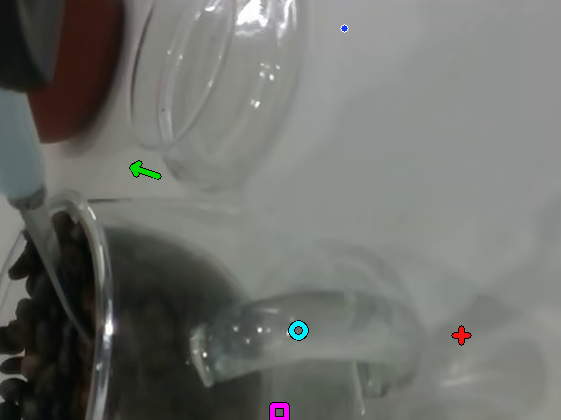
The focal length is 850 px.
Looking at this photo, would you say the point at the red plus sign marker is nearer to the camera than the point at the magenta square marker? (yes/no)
yes
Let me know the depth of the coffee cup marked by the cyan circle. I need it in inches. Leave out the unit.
6.0
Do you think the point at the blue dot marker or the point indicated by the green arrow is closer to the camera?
point at the blue dot marker
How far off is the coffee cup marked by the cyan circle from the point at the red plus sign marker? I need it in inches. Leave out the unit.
2.2
